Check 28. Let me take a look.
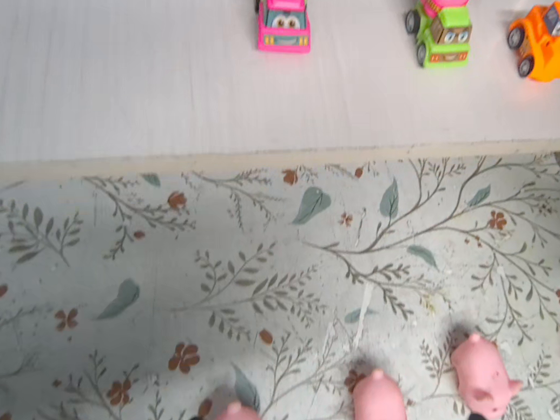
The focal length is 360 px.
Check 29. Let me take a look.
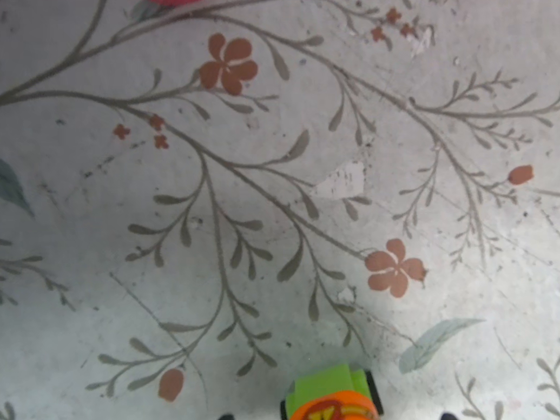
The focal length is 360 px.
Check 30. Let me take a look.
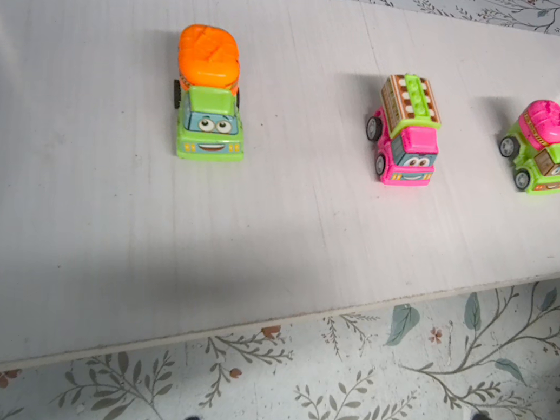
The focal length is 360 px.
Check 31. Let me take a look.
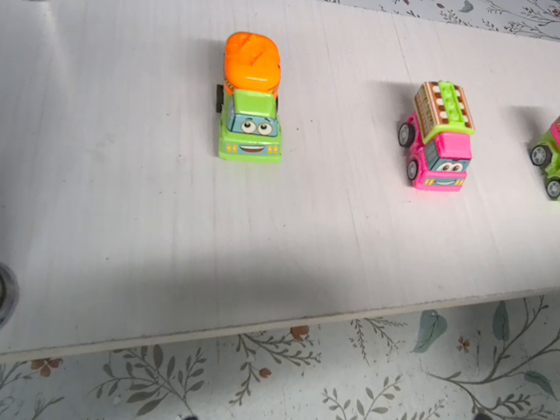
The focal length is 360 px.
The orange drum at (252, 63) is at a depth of 0.17 metres.
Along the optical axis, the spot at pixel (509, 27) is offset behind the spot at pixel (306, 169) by 0.21 metres.
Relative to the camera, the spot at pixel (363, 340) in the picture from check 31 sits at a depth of 0.22 metres.
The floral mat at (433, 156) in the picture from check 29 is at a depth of 0.11 metres.
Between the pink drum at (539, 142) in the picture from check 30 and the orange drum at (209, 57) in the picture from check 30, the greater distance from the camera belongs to the pink drum.
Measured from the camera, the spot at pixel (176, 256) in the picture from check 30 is 0.16 metres away.
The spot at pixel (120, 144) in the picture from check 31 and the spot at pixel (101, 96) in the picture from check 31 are 0.03 metres apart.
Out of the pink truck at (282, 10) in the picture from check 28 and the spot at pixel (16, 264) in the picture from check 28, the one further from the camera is the spot at pixel (16, 264) in the picture from check 28.
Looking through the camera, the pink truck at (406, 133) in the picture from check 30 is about 0.18 metres away.
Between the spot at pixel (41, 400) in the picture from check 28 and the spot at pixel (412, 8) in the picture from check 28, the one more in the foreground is the spot at pixel (41, 400) in the picture from check 28.
